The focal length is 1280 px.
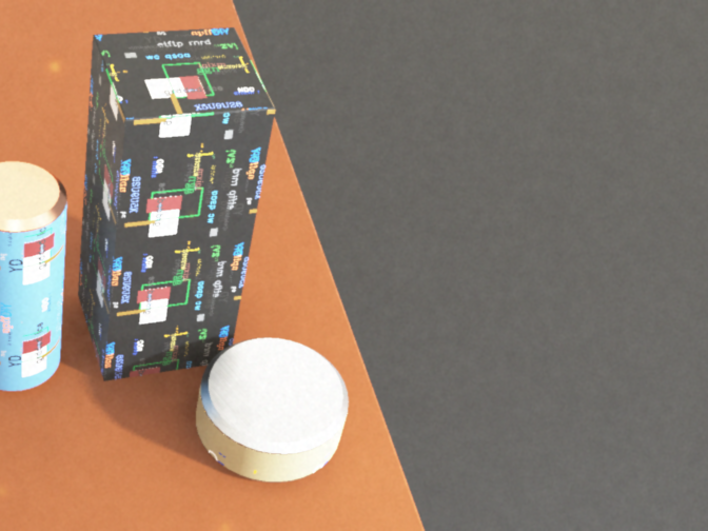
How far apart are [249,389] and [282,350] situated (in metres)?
0.037

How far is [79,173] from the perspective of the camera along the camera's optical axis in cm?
87.8

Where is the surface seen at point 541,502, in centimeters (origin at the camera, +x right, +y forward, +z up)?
(24.1, 164.9, -30.5)

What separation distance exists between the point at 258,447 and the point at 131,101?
0.660 feet

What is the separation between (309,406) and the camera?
0.723 metres

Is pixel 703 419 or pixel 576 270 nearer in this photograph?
pixel 703 419

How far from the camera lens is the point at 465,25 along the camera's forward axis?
2428 mm

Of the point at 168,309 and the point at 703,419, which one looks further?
the point at 703,419

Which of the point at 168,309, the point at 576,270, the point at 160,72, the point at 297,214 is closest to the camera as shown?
the point at 160,72

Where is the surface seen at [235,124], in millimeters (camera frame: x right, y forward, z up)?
(-60, 646, 71)

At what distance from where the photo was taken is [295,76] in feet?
7.250

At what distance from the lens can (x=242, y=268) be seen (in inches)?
28.54

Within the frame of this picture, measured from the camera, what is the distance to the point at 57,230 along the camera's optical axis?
664 mm

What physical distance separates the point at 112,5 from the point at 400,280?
0.937 metres

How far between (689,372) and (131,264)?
1.339m

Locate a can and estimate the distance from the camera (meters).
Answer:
(13, 274), 0.665 meters

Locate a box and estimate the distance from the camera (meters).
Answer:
(169, 196), 0.665 meters

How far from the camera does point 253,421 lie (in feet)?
2.322

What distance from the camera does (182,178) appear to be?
66.0 cm
